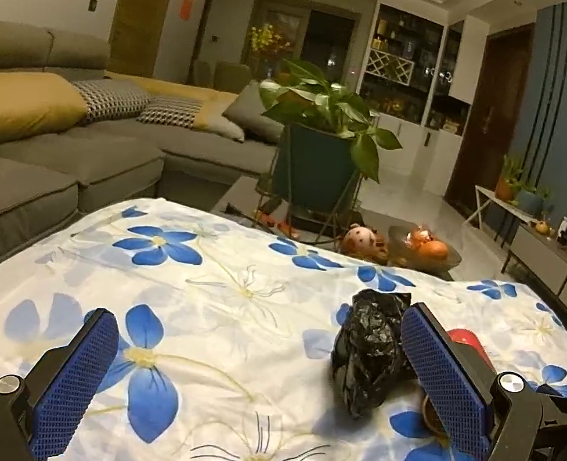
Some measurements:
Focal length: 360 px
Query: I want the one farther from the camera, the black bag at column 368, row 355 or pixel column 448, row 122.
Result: Pixel column 448, row 122.
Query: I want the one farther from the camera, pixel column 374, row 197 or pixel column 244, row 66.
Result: Pixel column 374, row 197.
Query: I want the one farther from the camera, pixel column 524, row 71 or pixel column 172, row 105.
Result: Pixel column 524, row 71.
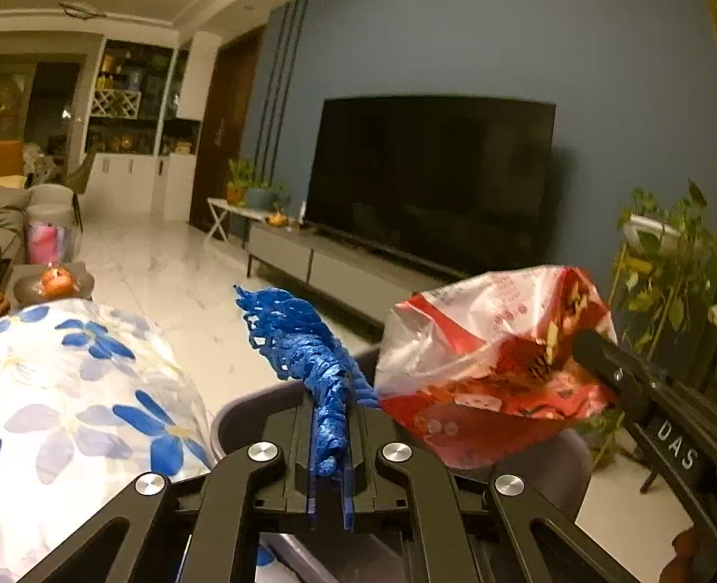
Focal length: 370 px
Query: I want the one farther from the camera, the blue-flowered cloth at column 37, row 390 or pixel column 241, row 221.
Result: Pixel column 241, row 221.
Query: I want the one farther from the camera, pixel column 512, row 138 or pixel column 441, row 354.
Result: Pixel column 512, row 138.
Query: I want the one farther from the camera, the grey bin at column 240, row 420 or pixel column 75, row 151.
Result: Pixel column 75, row 151.
